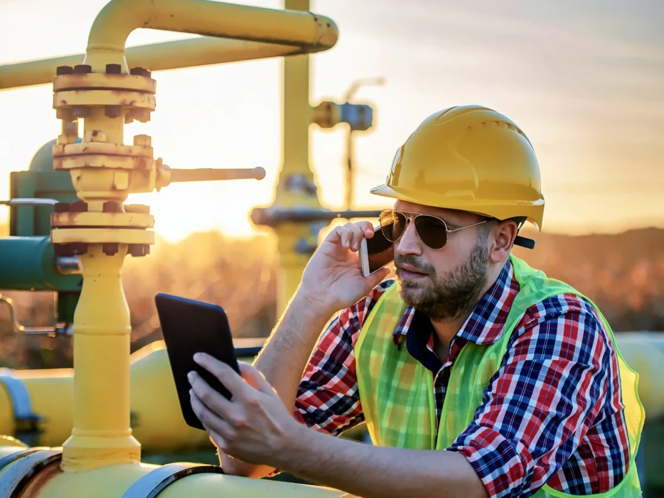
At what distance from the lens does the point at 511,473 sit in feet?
6.12

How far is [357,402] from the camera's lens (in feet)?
8.35

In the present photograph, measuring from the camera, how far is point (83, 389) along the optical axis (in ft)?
8.08

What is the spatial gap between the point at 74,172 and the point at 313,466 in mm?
1059

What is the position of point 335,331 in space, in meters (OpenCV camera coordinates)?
(0.01, 0.21, 2.58)

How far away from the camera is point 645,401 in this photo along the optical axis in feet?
19.0

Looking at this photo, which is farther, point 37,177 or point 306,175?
point 306,175

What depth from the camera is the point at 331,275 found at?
99.8 inches

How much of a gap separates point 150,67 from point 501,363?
63.3 inches

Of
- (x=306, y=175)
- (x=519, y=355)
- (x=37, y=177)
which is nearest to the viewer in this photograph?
(x=519, y=355)

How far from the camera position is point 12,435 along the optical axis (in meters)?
4.33

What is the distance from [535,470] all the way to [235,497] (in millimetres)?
614

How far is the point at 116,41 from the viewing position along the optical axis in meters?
2.43

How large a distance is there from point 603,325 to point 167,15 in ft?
4.13

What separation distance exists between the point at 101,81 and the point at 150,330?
8261 mm

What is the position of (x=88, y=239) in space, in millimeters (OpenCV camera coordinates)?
(-584, -23, 2398)

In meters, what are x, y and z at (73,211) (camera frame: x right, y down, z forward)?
(-0.63, -0.09, 2.43)

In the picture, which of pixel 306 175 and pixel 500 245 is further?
pixel 306 175

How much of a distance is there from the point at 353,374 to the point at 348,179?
5.52 metres

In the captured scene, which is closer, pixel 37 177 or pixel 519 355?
pixel 519 355

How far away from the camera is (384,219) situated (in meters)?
2.50

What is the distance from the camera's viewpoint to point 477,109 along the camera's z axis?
2.39 metres

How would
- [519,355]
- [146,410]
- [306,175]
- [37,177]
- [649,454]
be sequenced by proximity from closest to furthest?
[519,355], [37,177], [146,410], [306,175], [649,454]
